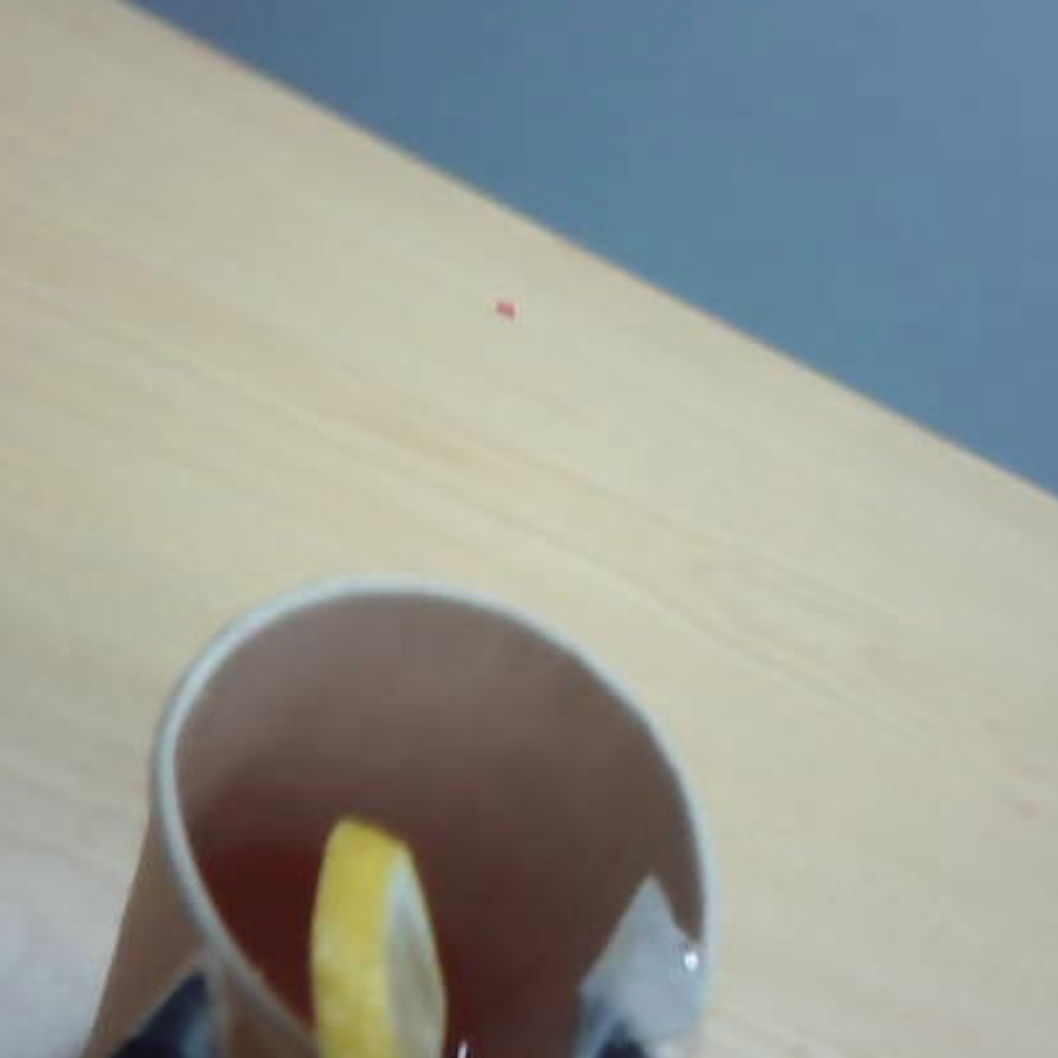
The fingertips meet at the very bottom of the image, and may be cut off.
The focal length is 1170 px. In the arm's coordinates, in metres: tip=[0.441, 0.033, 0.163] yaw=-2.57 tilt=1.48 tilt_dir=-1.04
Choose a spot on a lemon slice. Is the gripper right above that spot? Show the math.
Lemon slice: at (376, 992)
Where the gripper would land: (384, 1034)
Gap right in the picture ≈ -0.001 m
Gap up in the picture ≈ 0.003 m
Picture right, in the arm's axes = (cos(yaw), sin(yaw)) = (cos(-2.57), sin(-2.57)) = (-0.841, -0.541)
Picture up, in the arm's axes = (-sin(yaw), cos(yaw)) = (0.541, -0.841)
Move = gap right × picture right + gap up × picture up = -0.001 × (-0.841, -0.541) + 0.003 × (0.541, -0.841) = (0.002, -0.002) m
New position = tip + move = (0.441, 0.033) + (0.002, -0.002) = (0.443, 0.031) m
Distance to move = √(0.002² + (-0.002)²) = 0.003 m
Lined up (within 0.02 m)? 0.003 < 0.02, so yes
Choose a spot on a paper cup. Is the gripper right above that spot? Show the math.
Paper cup: at (435, 813)
Where the gripper would land: (384, 1034)
Gap right in the picture ≈ 0.022 m
Gap up in the picture ≈ 0.077 m
Picture right, in the arm's axes = (cos(yaw), sin(yaw)) = (cos(-2.57), sin(-2.57)) = (-0.841, -0.541)
Picture up, in the arm's axes = (-sin(yaw), cos(yaw)) = (0.541, -0.841)
Move = gap right × picture right + gap up × picture up = 0.022 × (-0.841, -0.541) + 0.077 × (0.541, -0.841) = (0.023, -0.077) m
New position = tip + move = (0.441, 0.033) + (0.023, -0.077) = (0.464, -0.044) m
Distance to move = √(0.023² + (-0.077)²) = 0.080 m
Lined up (within 0.02 m)? 0.080 ≥ 0.02, so no
